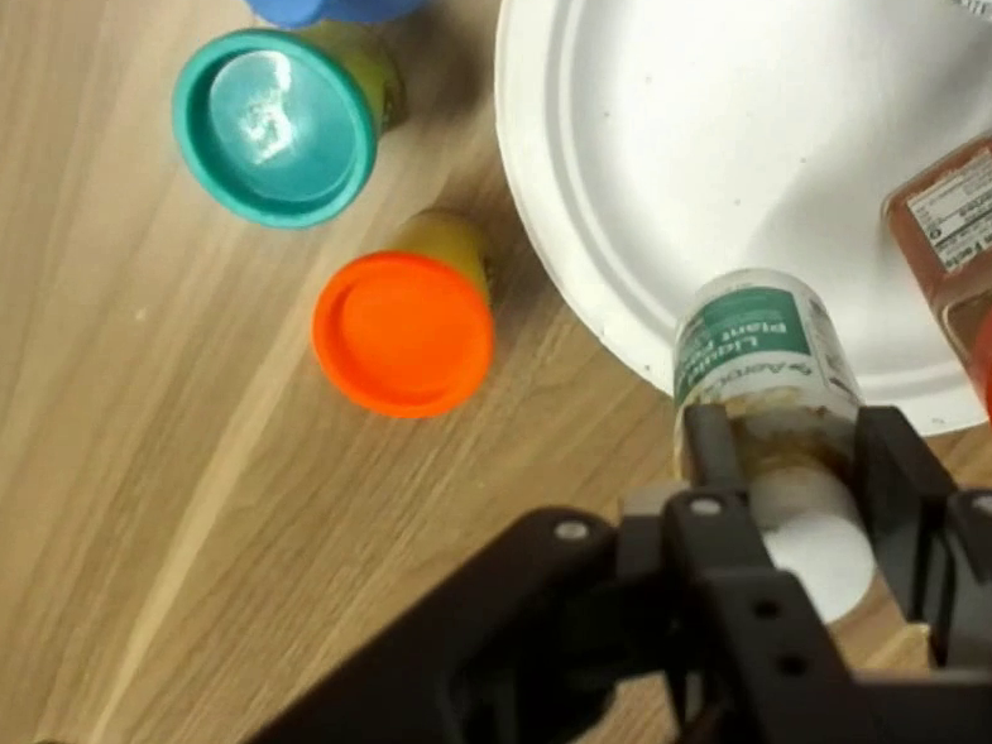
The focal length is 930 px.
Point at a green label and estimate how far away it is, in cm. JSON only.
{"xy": [744, 324], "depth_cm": 20.4}
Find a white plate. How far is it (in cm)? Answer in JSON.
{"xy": [739, 80], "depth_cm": 27.5}
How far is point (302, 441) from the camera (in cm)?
35.1
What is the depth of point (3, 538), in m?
0.386
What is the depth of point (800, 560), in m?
0.158
